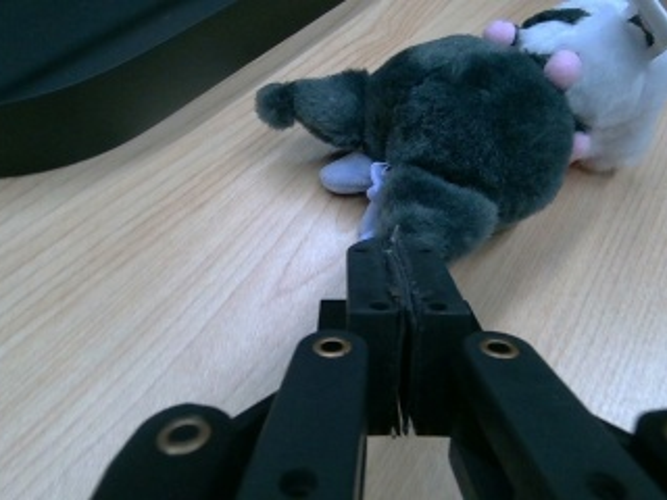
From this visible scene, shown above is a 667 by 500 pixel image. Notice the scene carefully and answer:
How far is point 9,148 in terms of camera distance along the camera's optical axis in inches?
6.43

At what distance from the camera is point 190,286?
145 mm

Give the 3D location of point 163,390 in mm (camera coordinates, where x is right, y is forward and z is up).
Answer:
(-47, 126, -39)

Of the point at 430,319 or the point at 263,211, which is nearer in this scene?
the point at 430,319

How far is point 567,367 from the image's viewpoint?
12.8 centimetres

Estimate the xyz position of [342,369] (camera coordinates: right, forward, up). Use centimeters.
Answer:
(0.1, 6.6, -1.8)

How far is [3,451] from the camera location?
4.64 inches

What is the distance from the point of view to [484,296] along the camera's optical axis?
0.142 m

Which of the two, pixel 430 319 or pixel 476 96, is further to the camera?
pixel 476 96

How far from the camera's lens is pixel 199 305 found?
0.464 feet

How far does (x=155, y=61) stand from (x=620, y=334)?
0.616ft

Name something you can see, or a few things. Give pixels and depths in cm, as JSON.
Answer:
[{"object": "plush toy", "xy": [486, 115], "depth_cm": 12.2}]

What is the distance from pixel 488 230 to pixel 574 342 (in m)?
0.045

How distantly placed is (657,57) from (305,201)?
0.116 m

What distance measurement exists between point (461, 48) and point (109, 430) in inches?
5.66

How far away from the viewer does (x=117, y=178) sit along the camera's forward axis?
17.2cm

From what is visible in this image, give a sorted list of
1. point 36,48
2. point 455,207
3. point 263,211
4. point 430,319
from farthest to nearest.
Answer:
point 36,48
point 263,211
point 455,207
point 430,319

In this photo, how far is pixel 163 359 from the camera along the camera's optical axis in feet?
0.432
